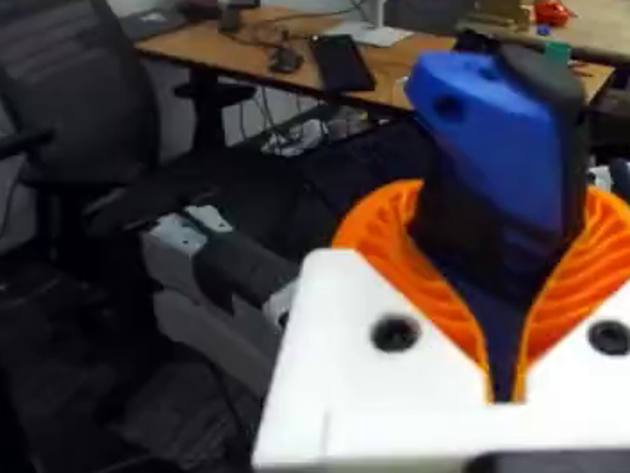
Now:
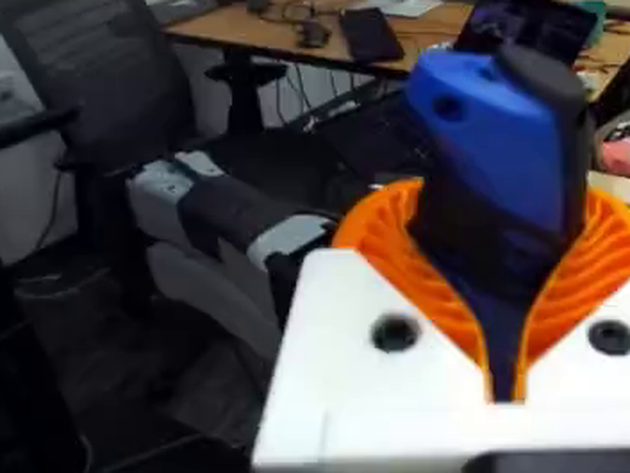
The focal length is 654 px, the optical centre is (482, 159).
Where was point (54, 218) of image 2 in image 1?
[6, 225]
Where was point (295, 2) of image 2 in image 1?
[267, 24]
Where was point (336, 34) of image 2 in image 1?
[308, 61]
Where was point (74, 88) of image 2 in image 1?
[43, 103]
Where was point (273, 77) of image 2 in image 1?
[241, 99]
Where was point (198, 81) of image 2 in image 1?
[165, 97]
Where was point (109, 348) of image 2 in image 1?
[58, 364]
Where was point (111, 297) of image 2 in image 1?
[61, 311]
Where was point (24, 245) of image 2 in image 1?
out of view
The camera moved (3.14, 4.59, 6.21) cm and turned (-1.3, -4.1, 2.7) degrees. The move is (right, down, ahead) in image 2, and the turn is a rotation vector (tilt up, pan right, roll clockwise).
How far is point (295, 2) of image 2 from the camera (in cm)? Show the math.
Match in image 1: (267, 24)
Lens distortion: small
Without the rotation = (267, 24) rotated by (1.3, 4.1, -2.7) degrees = (311, 20)
Shift in y = 20 − 2 = 18 px
Pixels from centre = 20 − 159 = -139 px
Depth = (focal length × move down − pixels from centre × move ahead) / shift = (654 × 4.59 − (-139) × 6.21) / 18 = (3001.86 − (-863.19)) / 18 = 3865.05 / 18 = 214.7 cm
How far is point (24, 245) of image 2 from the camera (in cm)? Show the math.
Match in image 1: out of view, so can't triangulate
Estimated depth ≈ 203.4 cm
